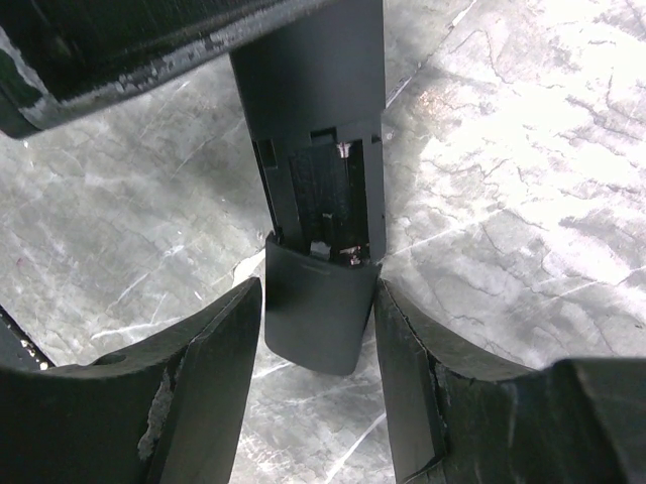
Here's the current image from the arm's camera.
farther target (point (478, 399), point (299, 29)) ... point (299, 29)
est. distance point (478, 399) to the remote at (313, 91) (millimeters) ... 83
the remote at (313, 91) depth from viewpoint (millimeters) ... 102
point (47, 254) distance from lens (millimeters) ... 194
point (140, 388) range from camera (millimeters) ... 58
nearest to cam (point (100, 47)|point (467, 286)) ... point (100, 47)
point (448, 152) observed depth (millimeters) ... 139
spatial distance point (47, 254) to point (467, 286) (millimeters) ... 196
